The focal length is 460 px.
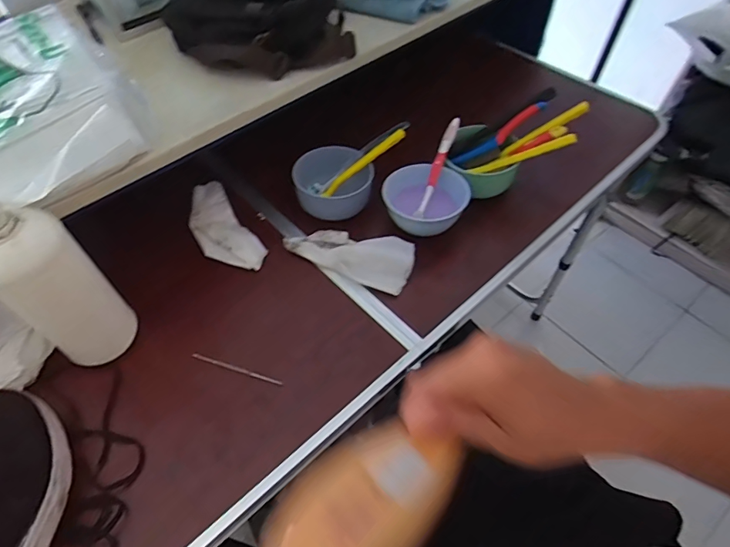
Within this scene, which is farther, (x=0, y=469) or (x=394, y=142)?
(x=394, y=142)

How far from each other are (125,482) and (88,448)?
60mm

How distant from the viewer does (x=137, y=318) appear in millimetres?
556

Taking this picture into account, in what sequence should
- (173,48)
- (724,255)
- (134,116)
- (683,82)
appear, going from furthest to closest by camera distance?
1. (724,255)
2. (683,82)
3. (173,48)
4. (134,116)

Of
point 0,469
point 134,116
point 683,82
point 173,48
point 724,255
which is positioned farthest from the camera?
point 724,255

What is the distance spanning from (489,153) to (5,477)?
665mm

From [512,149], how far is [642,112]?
278 mm

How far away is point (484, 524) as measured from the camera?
52.8 centimetres

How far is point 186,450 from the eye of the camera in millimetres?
471

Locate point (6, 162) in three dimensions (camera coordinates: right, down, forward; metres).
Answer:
(-0.331, -0.102, 0.407)

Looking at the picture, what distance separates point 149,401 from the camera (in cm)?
50.3

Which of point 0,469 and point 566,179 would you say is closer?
point 0,469

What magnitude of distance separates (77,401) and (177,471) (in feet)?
0.495

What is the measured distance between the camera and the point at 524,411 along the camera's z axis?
0.287 meters

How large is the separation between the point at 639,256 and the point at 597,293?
0.155 meters

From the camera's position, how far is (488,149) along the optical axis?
0.652 metres

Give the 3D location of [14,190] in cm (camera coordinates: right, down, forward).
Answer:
(-32.8, -7.7, 41.3)

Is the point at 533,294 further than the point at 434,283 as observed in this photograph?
Yes

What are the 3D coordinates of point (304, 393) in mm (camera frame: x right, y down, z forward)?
(-67, 131, 501)

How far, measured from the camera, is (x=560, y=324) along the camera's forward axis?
119.6cm

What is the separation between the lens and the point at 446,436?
27.3 cm

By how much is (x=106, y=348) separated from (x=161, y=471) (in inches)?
5.89

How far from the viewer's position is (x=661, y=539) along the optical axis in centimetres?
46.4
